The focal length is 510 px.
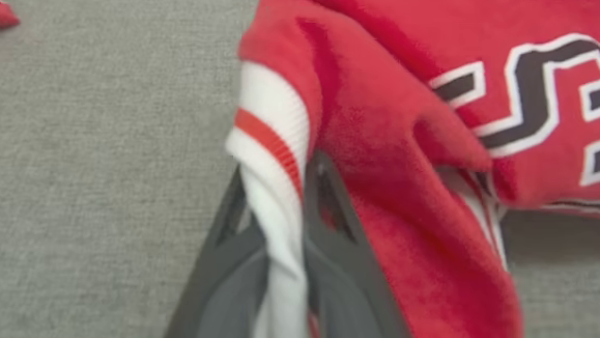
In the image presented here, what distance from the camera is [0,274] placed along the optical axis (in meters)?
0.149

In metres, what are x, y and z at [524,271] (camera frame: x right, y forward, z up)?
(0.067, 0.152, -0.030)

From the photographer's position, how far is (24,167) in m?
0.173

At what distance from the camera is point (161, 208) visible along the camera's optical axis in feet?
0.534

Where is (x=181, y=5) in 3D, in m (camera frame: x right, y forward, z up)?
(-0.056, 0.240, 0.079)

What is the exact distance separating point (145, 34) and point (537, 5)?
16.0cm

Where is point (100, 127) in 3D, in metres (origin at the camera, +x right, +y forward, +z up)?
(-0.073, 0.185, 0.015)

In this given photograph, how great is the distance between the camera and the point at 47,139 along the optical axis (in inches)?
7.17

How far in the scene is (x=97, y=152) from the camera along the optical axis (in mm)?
177

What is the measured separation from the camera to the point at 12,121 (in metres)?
0.188

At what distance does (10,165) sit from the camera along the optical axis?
174 millimetres

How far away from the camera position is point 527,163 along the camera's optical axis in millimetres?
120

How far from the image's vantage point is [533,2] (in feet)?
0.469

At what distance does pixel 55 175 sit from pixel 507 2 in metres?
0.152
